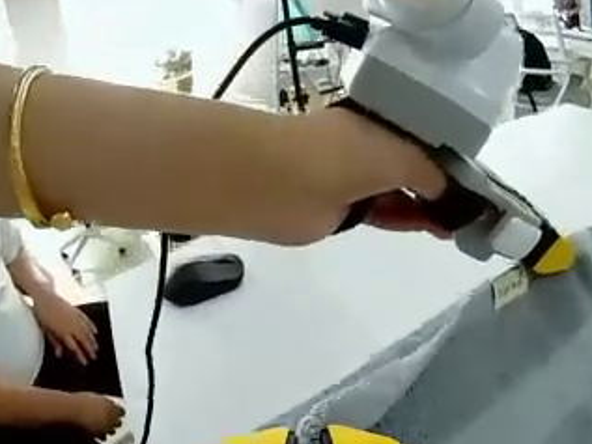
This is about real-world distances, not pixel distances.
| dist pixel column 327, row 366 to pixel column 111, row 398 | 0.60 m |
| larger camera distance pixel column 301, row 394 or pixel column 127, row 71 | pixel column 127, row 71 |
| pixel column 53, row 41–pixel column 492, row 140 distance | 3.98 m |
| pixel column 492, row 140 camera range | 0.72 m |
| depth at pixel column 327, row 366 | 0.32 m |
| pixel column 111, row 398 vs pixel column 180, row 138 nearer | pixel column 180, row 138 |
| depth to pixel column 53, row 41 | 3.05 m |
